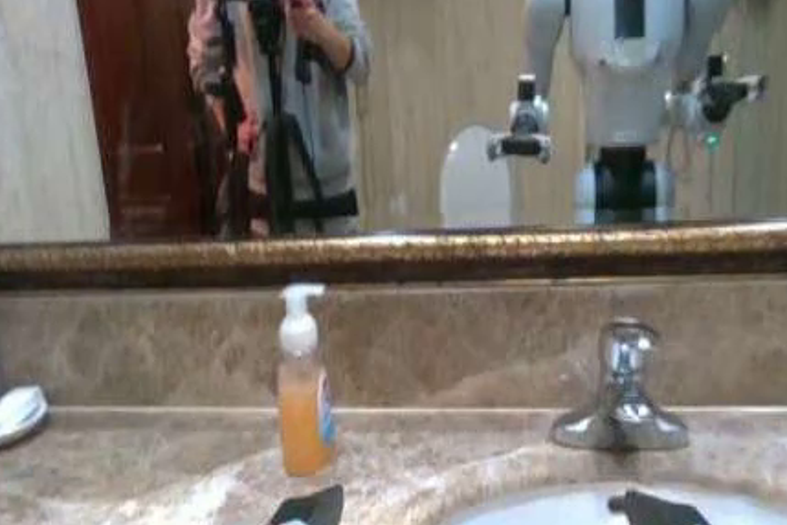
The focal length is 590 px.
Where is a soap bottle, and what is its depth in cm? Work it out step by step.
Location: (303, 388)
Edge pixels: (278, 382), (326, 379)
Size in pixels = √((326 − 278)² + (382 − 379)²) = 48 px
True size ≈ 4.5 cm
Depth = focal length × true size / size in pixels = 590 × 4.5 / 48 = 55.3 cm
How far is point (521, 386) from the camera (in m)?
0.648
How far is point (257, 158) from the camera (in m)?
1.529
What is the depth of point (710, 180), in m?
2.319
